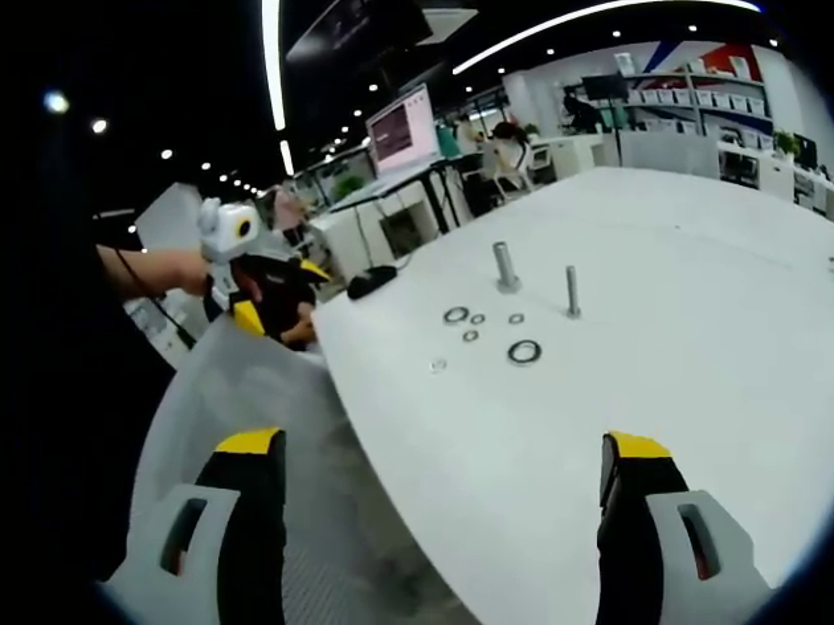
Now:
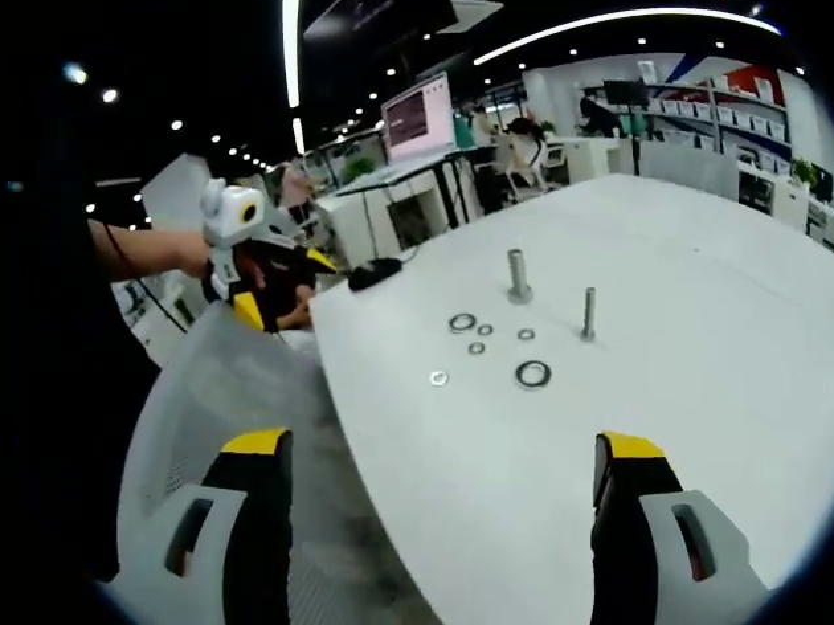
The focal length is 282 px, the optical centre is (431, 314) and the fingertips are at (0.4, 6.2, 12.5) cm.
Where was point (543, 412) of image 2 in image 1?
[535, 385]
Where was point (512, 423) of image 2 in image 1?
[507, 397]
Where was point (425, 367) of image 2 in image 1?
[423, 357]
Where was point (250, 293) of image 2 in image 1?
[250, 302]
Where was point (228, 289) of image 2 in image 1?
[228, 299]
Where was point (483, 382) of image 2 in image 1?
[478, 365]
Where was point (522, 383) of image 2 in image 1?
[514, 361]
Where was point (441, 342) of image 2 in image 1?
[437, 334]
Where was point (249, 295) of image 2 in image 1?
[249, 304]
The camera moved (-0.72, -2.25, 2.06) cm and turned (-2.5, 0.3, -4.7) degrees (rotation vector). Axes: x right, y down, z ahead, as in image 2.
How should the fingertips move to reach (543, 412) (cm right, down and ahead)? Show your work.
Same point in image 1: (535, 385)
Lens distortion: too large to triangulate
Depth ≈ 21.1 cm
Right of the camera ≈ 9.3 cm
Down from the camera ≈ 8.1 cm
From the fingertips = (right, down, depth) − fingertips = (9.3, 8.1, 21.1) − (0.4, 6.2, 12.5) = (8.9, 1.9, 8.6) cm
Would the fingertips close on that exact spot? no
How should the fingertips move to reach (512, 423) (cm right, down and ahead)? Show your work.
Same point in image 1: (507, 397)
Lens distortion: too large to triangulate
Depth ≈ 21.2 cm
Right of the camera ≈ 6.7 cm
Down from the camera ≈ 8.9 cm
From the fingertips = (right, down, depth) − fingertips = (6.7, 8.9, 21.2) − (0.4, 6.2, 12.5) = (6.3, 2.7, 8.7) cm
Would the fingertips close on that exact spot? no
